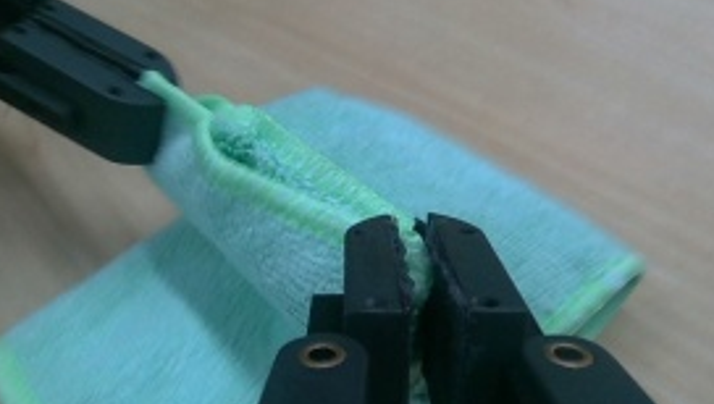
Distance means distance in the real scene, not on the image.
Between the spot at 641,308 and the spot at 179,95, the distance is thirteen centimetres.
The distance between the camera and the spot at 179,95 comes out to thirteen centimetres.
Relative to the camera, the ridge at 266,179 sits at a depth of eleven centimetres.
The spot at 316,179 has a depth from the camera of eleven centimetres.
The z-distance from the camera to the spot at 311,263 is ten centimetres.
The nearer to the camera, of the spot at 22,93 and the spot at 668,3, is the spot at 22,93.
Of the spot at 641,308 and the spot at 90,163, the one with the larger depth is the spot at 90,163.
